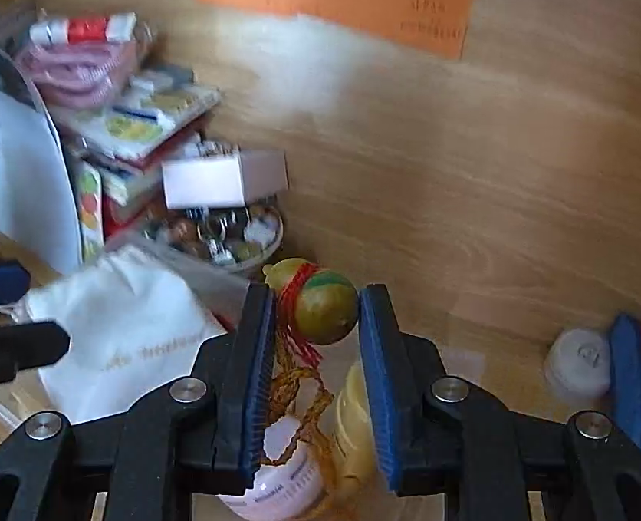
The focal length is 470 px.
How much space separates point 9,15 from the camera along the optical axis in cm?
33.9

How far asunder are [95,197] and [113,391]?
0.178m

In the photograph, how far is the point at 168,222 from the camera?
1.150 feet

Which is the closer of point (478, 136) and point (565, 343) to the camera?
point (478, 136)

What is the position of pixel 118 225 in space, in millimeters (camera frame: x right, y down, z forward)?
(-157, -23, 344)

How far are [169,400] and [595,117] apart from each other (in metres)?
0.302

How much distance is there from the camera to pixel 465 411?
81mm

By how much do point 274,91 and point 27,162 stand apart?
208 millimetres

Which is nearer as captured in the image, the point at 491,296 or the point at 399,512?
the point at 399,512

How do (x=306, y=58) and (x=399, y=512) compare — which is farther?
(x=306, y=58)

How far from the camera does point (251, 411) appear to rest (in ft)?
0.279

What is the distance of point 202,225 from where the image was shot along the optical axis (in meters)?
0.346

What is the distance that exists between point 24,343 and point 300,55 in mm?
274

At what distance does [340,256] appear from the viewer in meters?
0.408

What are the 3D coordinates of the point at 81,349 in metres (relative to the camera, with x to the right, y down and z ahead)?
(-0.113, 0.046, 0.204)

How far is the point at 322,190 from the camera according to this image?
1.247ft

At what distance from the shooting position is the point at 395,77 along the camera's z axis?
30.6 centimetres

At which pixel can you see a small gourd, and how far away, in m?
[320,307], 0.124 m
